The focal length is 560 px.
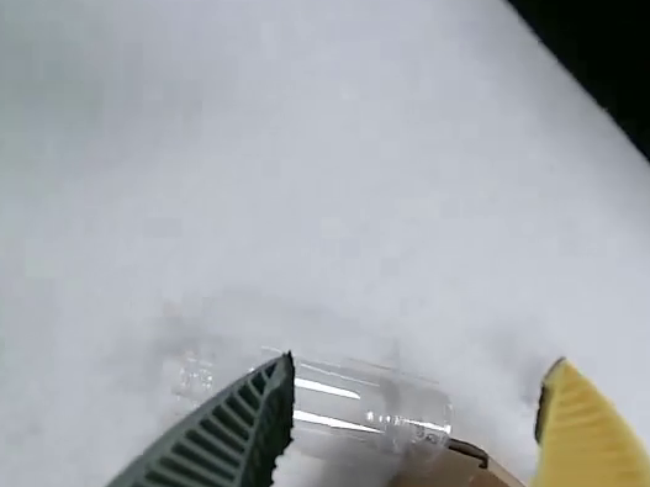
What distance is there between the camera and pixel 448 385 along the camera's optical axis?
0.886 feet

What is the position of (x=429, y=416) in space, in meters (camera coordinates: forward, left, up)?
(0.265, -0.050, -0.082)

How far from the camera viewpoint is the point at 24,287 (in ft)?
0.688

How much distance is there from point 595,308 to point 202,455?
0.269 m

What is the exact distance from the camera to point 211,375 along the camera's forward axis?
0.231 metres

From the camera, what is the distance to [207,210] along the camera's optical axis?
0.770 ft

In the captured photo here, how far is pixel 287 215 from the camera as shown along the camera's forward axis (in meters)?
0.247

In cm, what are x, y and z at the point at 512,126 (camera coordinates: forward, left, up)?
(29.1, -9.7, 6.1)

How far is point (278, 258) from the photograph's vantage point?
0.801ft

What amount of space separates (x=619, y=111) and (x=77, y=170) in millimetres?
287

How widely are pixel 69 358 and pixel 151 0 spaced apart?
146 millimetres

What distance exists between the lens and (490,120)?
287 mm

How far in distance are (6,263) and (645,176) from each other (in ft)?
1.062

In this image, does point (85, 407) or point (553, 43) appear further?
point (553, 43)

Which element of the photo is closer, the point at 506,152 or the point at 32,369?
the point at 32,369

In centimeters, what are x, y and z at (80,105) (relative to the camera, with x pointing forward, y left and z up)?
(22.0, 9.5, 5.4)

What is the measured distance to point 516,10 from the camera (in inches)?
11.71

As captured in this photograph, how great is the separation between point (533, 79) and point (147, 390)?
24.3 cm

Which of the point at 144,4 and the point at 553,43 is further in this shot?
the point at 553,43

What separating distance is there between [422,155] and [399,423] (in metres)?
0.127

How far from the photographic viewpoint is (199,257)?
232 mm
